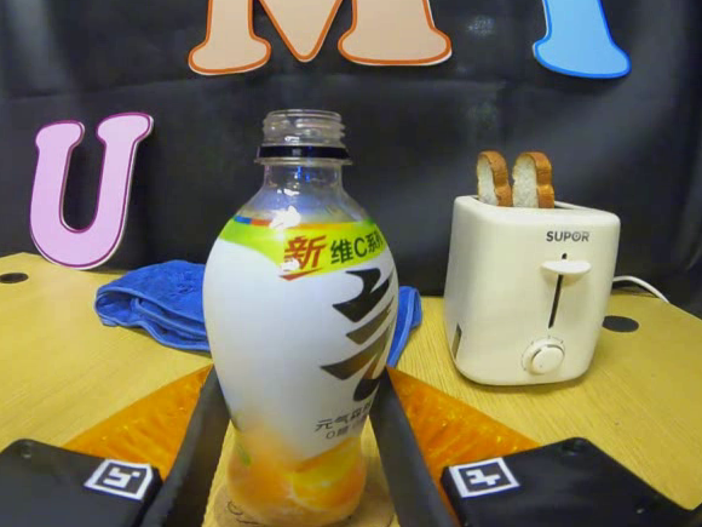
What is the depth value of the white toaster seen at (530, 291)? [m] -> approx. 0.286 m
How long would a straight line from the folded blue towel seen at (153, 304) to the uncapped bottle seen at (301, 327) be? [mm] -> approx. 377 mm
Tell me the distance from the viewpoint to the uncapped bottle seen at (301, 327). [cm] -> approx. 10.6 cm
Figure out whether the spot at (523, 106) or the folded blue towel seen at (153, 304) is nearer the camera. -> the folded blue towel seen at (153, 304)
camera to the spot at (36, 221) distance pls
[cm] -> approx. 63.7 cm
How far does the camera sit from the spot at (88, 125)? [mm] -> approx. 613 mm
